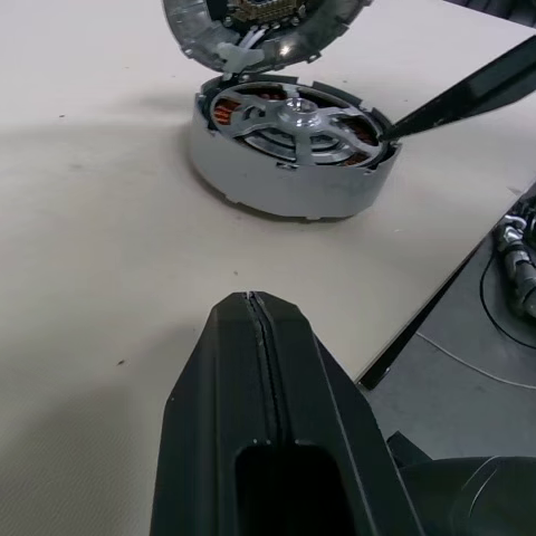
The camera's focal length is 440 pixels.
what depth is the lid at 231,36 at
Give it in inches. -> 7.3 inches
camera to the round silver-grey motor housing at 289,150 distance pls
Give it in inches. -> 7.0 inches
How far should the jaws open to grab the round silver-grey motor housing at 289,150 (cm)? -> 8.6 centimetres
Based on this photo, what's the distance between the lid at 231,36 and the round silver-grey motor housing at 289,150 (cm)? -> 5.7 centimetres
